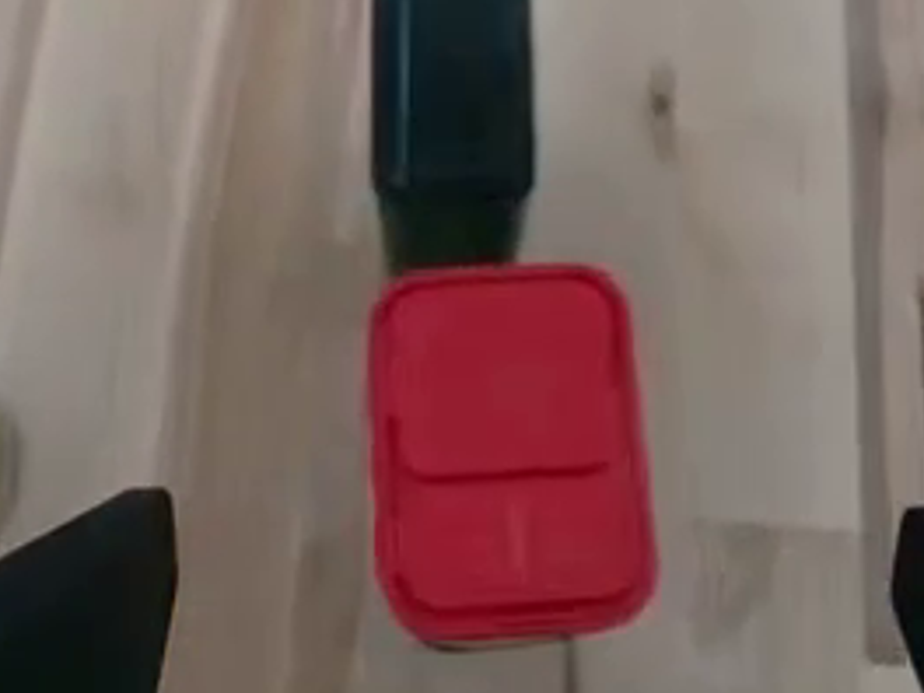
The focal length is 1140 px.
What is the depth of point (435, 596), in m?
0.190
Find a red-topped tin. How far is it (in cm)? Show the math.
Pixel: (505, 393)
Endpoints: (488, 269), (523, 638)
Size in pixels = √((523 − 488)² + (638 − 269)²) = 371 px
Physical size ≈ 6.5 cm
Distance = focal length × physical size ÷ size in pixels = 1140 × 6.5 ÷ 371 = 20.0 cm
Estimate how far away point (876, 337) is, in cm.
28.8
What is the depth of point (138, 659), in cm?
9.6
